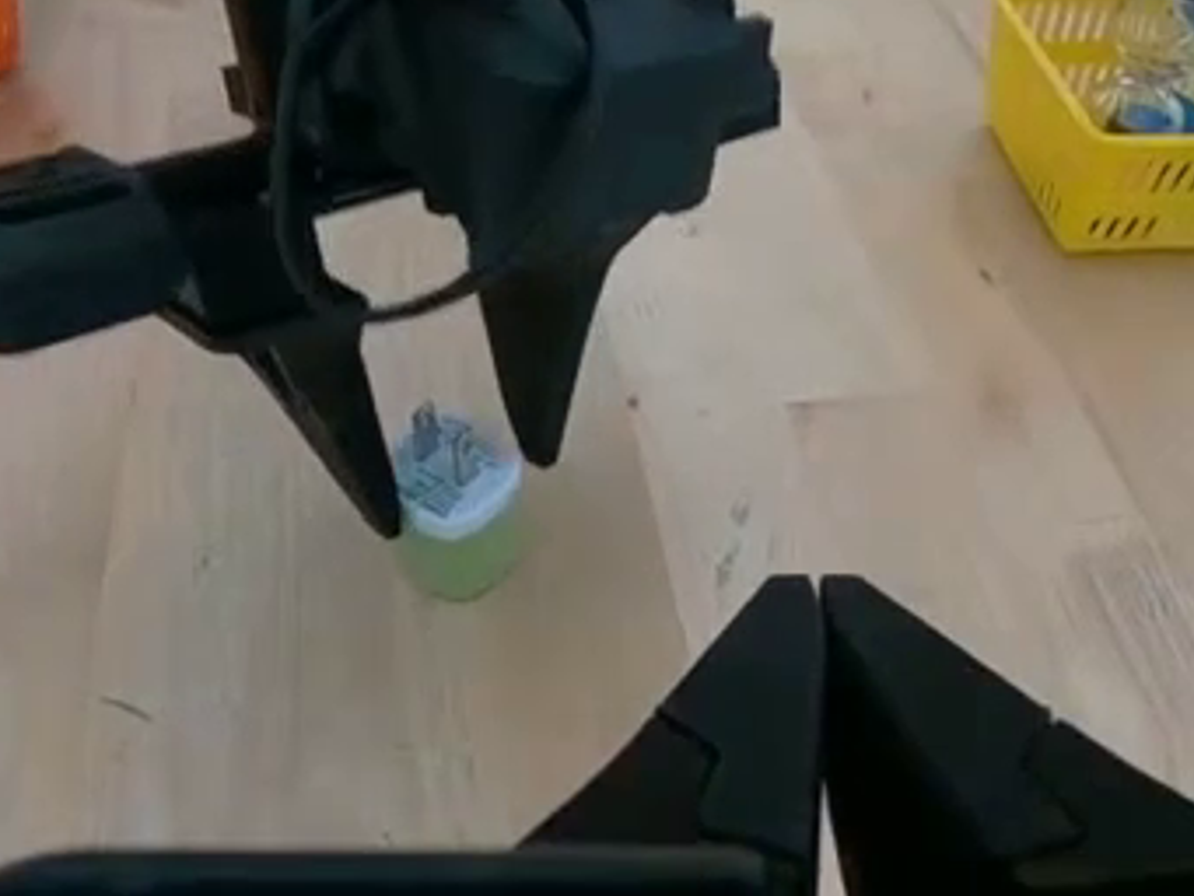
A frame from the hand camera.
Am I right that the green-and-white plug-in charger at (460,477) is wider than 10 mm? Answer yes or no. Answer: Yes.
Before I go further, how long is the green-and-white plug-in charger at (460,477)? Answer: Around 46 mm long.
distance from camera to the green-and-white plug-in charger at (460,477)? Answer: 274 mm or so.
